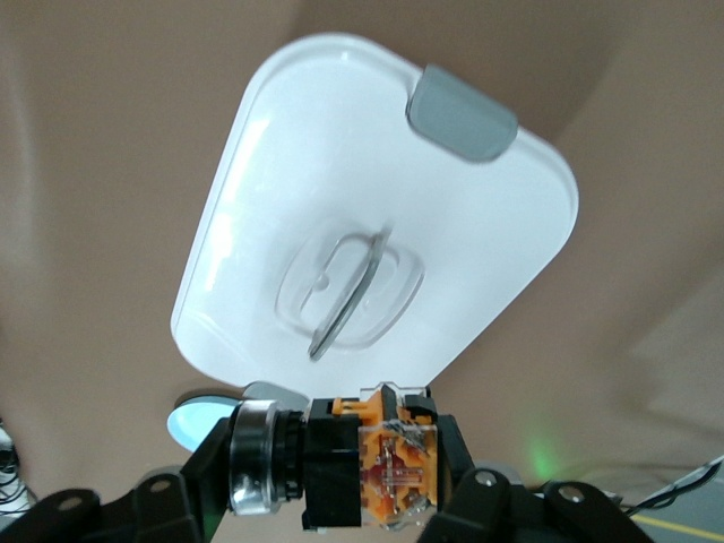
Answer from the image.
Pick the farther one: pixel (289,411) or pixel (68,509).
pixel (289,411)
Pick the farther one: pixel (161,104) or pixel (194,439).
pixel (194,439)
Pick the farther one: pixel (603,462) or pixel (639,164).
pixel (603,462)
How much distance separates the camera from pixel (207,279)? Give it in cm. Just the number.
34.6
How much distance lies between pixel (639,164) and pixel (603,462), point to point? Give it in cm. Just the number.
58.3
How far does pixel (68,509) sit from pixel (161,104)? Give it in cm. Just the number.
40.0
